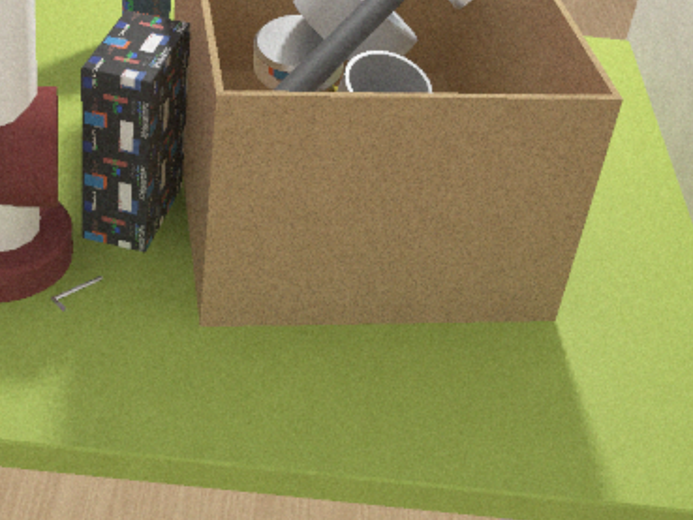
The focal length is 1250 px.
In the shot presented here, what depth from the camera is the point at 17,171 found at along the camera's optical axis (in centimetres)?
93.5

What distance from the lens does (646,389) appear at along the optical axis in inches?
40.07

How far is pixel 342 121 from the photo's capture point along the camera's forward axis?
901 mm

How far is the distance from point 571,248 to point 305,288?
0.217 metres

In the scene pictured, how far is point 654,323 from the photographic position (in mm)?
1083

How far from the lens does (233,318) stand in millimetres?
1007

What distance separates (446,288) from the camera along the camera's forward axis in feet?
3.359

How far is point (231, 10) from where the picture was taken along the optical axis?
126.9 centimetres

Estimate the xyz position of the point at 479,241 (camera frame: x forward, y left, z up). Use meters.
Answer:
(0.997, -0.105, 0.015)

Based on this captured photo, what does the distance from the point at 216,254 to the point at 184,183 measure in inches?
7.83

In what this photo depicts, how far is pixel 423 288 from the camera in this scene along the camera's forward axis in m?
1.020

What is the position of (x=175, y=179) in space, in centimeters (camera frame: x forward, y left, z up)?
(111.6, 15.3, 7.3)

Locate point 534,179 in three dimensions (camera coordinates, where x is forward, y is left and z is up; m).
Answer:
(0.966, -0.143, 0.062)

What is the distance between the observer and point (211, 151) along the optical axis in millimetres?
907
